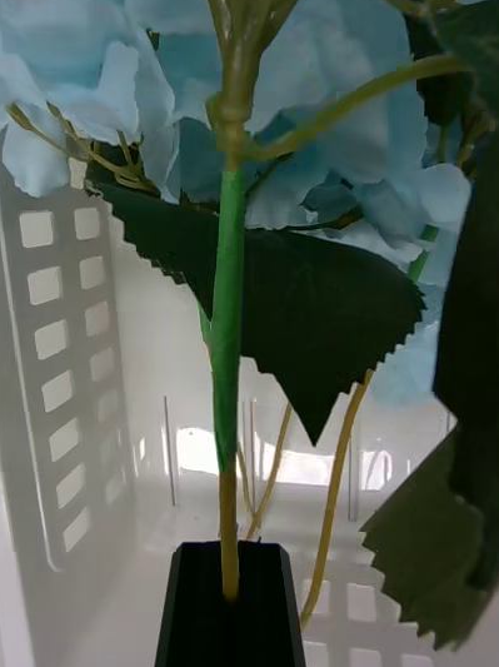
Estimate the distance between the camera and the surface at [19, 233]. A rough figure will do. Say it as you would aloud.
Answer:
Twenty centimetres.
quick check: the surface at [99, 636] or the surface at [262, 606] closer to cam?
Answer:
The surface at [262, 606].
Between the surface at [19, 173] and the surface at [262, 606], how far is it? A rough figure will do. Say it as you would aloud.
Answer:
Fourteen centimetres.
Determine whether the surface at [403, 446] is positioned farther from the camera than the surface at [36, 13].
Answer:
Yes.
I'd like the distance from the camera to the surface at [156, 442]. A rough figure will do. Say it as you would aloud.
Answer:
Thirty centimetres.
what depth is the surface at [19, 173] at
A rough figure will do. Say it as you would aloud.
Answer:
Fifteen centimetres.
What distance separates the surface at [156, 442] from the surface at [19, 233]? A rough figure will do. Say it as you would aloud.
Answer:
Fifteen centimetres.
